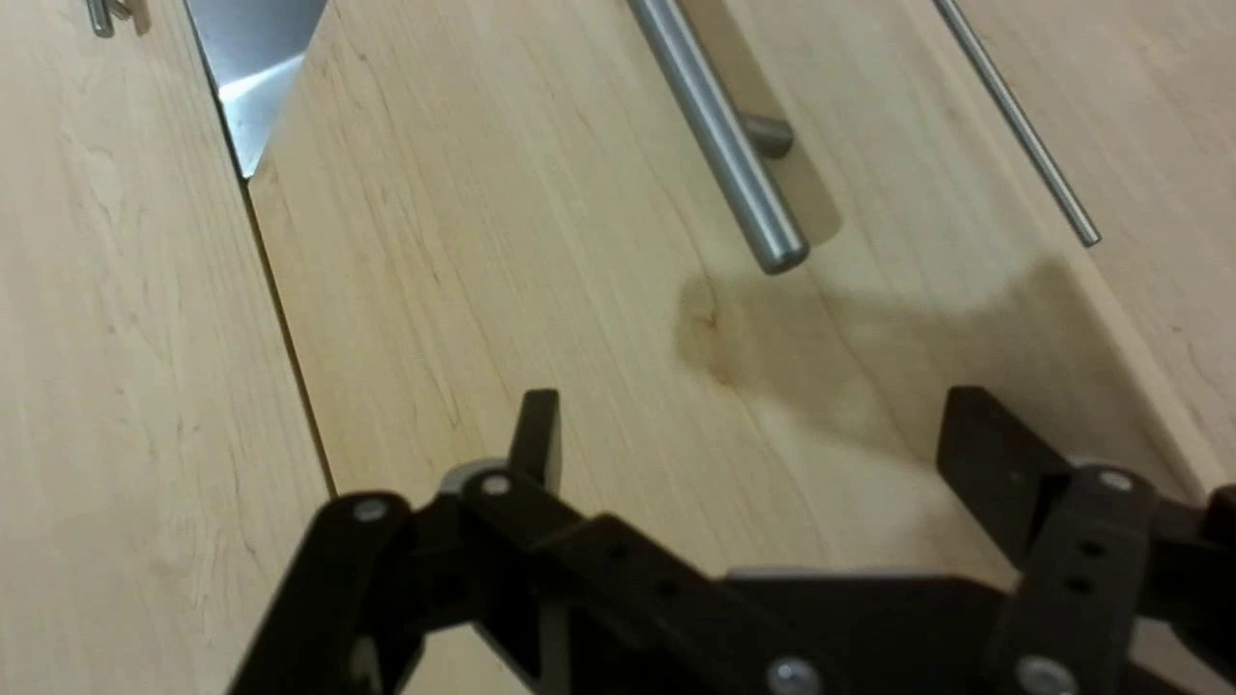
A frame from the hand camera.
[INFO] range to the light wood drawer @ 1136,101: 39cm.
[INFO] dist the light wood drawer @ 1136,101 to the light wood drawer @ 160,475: 60cm.
